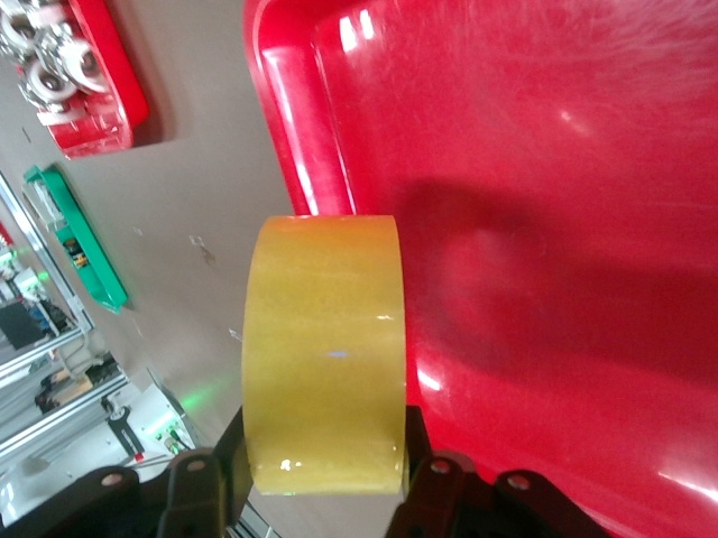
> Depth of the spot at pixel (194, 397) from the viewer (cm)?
That's 91.4 cm.
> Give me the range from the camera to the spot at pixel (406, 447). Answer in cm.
Close to 12.8 cm.
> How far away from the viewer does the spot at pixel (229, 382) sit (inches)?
Around 26.2 in.
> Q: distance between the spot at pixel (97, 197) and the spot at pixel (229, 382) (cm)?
I'd say 37.7 cm.
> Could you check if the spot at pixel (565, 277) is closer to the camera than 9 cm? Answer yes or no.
No
